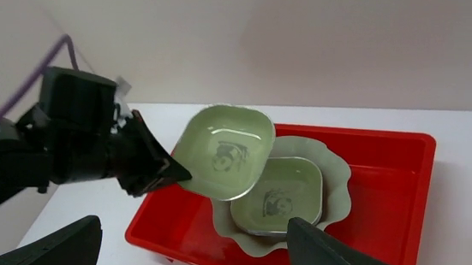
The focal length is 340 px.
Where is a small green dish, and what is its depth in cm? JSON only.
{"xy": [224, 147], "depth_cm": 51.0}
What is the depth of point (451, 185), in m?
0.502
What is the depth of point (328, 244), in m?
0.106
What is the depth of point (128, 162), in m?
0.410
